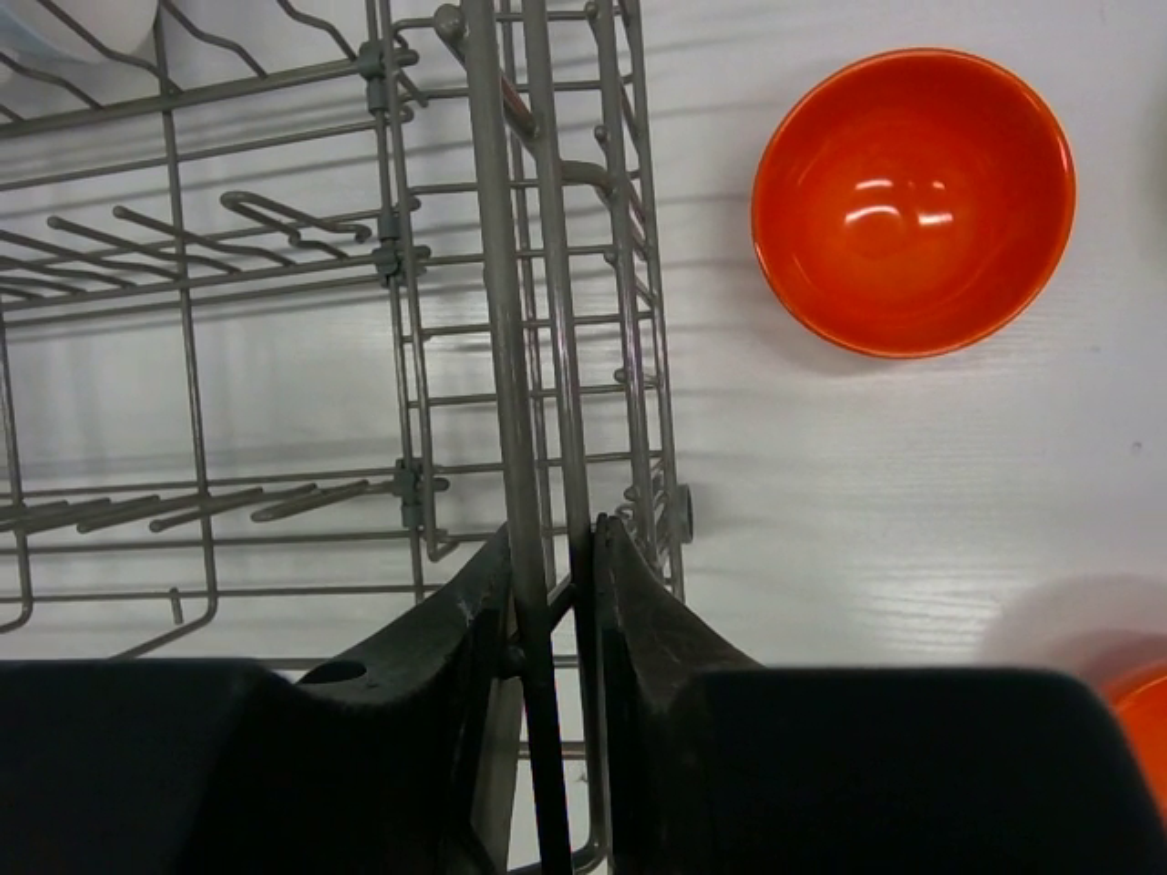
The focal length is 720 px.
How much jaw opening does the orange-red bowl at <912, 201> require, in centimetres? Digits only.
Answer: 11.1
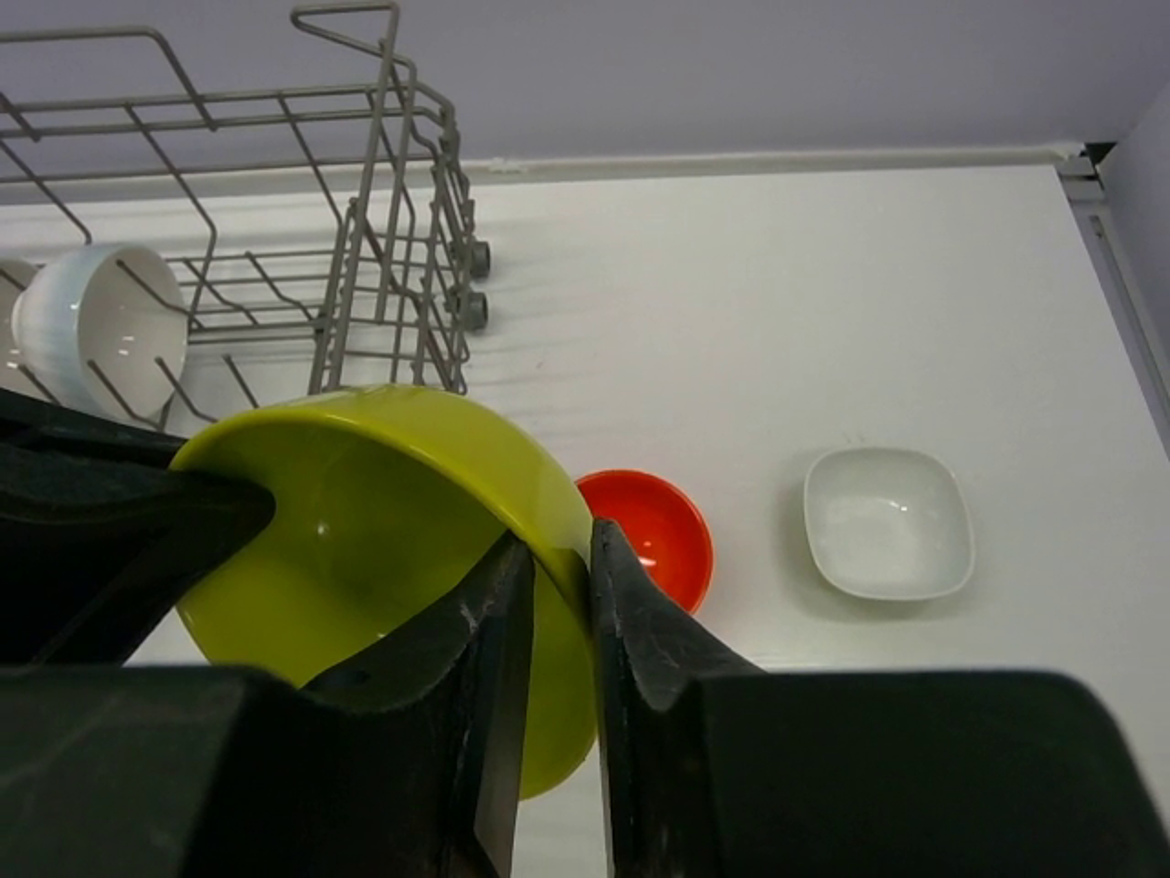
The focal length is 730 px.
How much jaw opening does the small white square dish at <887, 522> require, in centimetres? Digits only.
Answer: 10.1
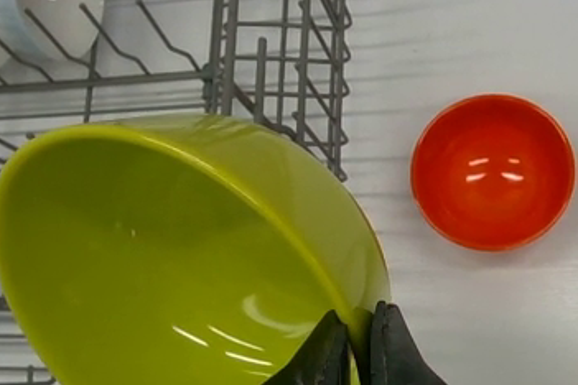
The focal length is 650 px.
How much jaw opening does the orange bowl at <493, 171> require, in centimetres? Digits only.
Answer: 11.2
